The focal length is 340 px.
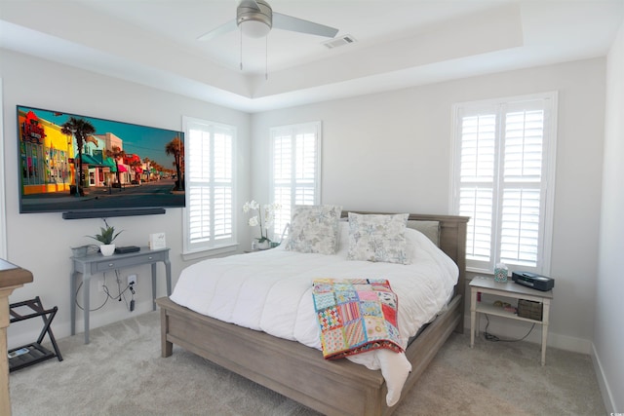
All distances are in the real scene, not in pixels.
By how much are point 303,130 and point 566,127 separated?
9.46 ft

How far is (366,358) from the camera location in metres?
1.77

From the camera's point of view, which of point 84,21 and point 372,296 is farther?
point 84,21

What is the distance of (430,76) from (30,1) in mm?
3346

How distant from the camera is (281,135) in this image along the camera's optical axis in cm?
478

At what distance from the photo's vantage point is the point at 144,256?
3.44 metres

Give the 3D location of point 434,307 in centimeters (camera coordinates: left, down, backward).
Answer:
(-90, 73, -246)

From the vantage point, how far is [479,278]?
10.5 feet

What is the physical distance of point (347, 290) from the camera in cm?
204

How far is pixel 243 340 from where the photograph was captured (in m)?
2.26

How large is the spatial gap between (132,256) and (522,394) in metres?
3.48

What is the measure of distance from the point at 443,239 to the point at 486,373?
4.23 ft

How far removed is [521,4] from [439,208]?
191 cm

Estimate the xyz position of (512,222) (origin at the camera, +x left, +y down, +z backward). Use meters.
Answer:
(-1.91, 0.14, -3.21)

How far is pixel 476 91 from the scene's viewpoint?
336cm

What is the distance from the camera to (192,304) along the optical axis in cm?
259

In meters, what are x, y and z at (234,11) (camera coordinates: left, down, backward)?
(0.63, -1.60, -2.72)

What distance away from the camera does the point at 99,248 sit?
3.36m

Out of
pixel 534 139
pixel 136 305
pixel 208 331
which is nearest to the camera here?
pixel 208 331

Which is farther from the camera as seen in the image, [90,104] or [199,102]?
[199,102]

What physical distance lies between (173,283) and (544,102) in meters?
4.42

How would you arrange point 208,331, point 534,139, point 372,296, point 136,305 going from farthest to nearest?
point 136,305 → point 534,139 → point 208,331 → point 372,296

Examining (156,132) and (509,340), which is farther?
(156,132)
